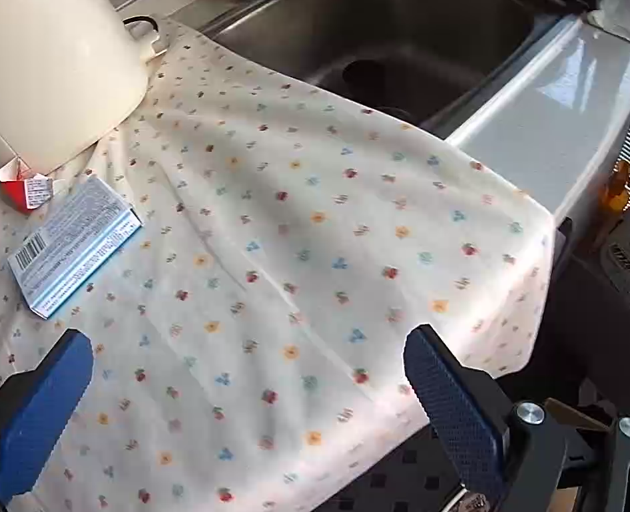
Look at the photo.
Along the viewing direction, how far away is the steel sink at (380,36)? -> ~52.3 cm
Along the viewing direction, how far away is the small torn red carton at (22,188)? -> ~30.4 cm
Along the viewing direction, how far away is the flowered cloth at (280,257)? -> ~24.0 cm
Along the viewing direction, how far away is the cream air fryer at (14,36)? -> ~23.0 cm
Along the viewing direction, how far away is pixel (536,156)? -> ~24.3 cm
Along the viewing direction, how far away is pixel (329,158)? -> ~26.3 cm
